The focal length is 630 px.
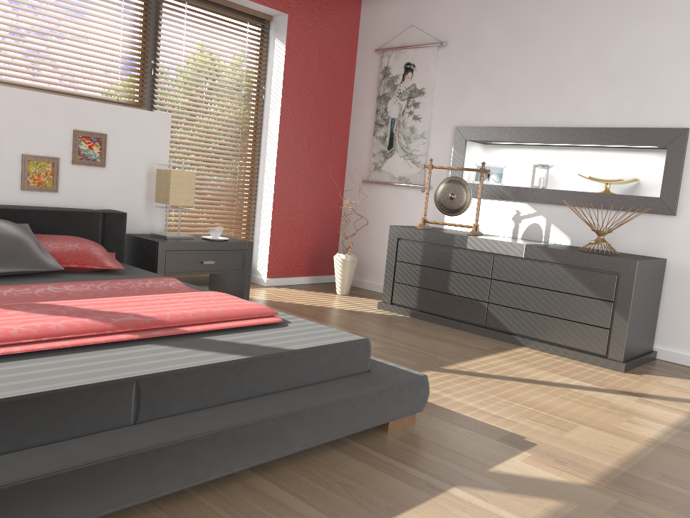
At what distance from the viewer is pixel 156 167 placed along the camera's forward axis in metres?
4.09

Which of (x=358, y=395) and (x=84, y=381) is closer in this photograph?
(x=84, y=381)

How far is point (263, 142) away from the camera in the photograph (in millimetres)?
5042

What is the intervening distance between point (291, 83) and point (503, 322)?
2.48 meters

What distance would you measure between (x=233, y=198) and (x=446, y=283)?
1.82 meters

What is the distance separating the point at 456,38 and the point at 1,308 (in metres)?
3.80

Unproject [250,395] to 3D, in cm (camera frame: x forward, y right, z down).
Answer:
(190, -29, 41)

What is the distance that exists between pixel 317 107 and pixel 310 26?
0.63m

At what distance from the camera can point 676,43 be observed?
371cm

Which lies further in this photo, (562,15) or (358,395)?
(562,15)

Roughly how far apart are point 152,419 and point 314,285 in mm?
3669

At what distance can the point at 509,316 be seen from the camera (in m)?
3.85

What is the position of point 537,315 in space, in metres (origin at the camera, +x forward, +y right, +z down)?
(3.73, 1.14, 0.33)

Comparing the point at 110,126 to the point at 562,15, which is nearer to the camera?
the point at 110,126

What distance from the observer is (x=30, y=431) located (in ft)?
4.70

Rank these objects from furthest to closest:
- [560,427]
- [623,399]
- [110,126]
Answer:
[110,126], [623,399], [560,427]

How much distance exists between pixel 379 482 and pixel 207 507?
0.51 meters

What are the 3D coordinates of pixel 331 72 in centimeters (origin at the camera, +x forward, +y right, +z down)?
(523, -11, -154)

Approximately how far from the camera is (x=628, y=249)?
3908mm

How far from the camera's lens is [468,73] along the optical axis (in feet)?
15.3

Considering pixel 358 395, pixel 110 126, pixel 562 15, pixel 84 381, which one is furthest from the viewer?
pixel 562 15

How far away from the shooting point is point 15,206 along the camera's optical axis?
3.37m

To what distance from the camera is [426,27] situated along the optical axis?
492 centimetres
